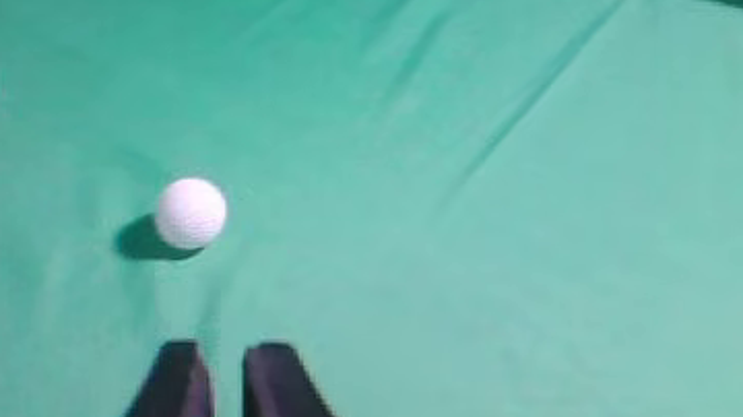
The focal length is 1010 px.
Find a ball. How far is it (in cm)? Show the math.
Pixel: (190, 207)
Edges: (155, 213), (225, 213)
Apparent span = 225 - 155 = 70 px
Actual span ≈ 4.0 cm
Depth = focal length × actual span / apparent span = 1010 × 4.0 / 70 = 57.7 cm
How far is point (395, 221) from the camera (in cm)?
59.1
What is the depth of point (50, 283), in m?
0.575
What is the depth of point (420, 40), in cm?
73.5
